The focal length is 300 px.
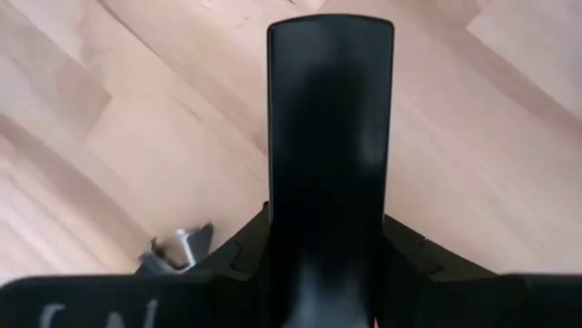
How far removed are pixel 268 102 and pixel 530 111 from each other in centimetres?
18.3

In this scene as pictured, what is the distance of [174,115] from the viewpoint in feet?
0.714

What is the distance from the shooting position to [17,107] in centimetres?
24.3

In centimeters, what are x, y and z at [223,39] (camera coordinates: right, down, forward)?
(-4.9, -8.9, 20.5)

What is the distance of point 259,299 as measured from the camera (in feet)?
0.212

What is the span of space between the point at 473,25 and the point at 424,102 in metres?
0.052

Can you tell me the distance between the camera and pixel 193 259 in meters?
0.203

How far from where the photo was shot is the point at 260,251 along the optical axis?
0.226 feet

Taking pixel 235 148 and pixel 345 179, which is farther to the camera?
pixel 235 148

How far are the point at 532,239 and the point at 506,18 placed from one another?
0.443 ft

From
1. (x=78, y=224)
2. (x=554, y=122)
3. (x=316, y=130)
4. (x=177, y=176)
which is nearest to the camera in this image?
(x=316, y=130)

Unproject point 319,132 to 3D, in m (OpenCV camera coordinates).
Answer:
(0.006, -0.008, 0.070)

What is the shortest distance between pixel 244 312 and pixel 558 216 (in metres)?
0.212

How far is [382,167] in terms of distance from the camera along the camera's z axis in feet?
0.233

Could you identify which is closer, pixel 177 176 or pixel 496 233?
pixel 496 233

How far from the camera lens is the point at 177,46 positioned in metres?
0.212

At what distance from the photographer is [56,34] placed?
0.229 metres

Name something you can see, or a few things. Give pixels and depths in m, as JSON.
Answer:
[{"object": "black oblong stapler", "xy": [327, 137], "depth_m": 0.070}]
